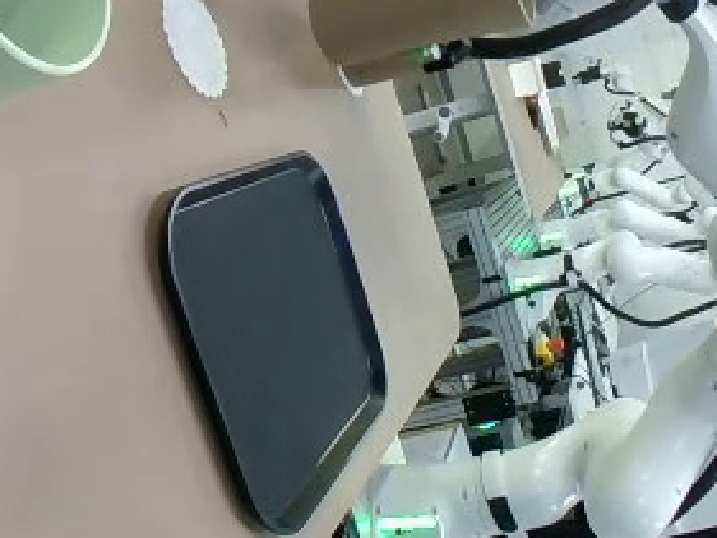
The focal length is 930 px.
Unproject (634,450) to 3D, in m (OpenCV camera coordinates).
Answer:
(0.321, 0.208, 1.028)

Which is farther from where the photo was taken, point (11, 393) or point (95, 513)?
point (95, 513)

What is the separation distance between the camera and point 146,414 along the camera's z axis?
55.1 centimetres

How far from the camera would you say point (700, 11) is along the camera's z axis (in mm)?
819

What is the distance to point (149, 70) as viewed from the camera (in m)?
0.650

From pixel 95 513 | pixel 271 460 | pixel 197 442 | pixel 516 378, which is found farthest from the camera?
pixel 516 378

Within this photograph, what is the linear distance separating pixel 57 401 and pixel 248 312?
0.808 feet

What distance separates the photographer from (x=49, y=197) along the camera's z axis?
50.7cm

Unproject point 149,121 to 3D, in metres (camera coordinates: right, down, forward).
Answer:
(-0.146, -0.104, 0.633)

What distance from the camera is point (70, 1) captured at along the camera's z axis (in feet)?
1.018

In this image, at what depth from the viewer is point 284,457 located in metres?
0.701

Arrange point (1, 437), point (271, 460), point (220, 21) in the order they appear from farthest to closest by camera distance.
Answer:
point (220, 21)
point (271, 460)
point (1, 437)

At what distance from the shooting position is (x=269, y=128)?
83.6 centimetres

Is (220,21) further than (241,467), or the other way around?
(220,21)

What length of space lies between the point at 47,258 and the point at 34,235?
15mm

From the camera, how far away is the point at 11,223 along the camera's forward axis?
1.541 feet

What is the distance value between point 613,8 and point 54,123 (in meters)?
0.515

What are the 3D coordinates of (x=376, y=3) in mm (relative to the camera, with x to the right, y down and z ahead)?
(13, -199, 675)

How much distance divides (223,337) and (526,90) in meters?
2.281

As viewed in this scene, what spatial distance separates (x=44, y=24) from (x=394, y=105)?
0.982 metres

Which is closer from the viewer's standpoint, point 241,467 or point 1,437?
point 1,437

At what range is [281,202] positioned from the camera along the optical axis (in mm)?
806

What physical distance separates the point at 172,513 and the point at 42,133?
24.3 centimetres
